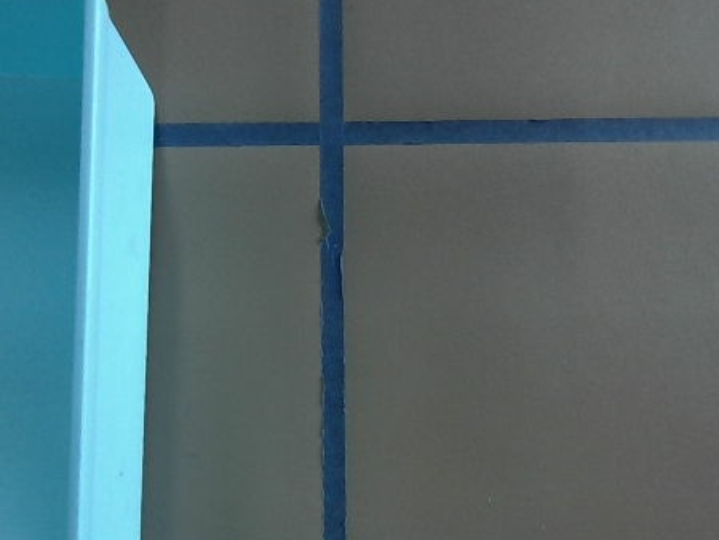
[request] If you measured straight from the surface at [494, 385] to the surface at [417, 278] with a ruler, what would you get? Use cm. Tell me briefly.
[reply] The estimated distance from the surface at [417, 278] to the surface at [494, 385] is 5.8 centimetres.
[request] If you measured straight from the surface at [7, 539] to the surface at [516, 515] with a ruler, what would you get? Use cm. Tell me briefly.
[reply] The estimated distance from the surface at [516, 515] to the surface at [7, 539] is 22.4 centimetres.
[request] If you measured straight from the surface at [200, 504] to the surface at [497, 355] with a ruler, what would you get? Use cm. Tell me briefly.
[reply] The estimated distance from the surface at [497, 355] to the surface at [200, 504] is 14.7 centimetres.
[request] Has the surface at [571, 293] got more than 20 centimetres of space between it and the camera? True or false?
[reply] true
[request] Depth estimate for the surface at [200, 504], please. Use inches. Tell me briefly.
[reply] The surface at [200, 504] has a depth from the camera of 12.6 inches.
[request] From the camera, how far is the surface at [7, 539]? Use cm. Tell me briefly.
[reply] In camera coordinates, the surface at [7, 539] has a depth of 31.6 centimetres.
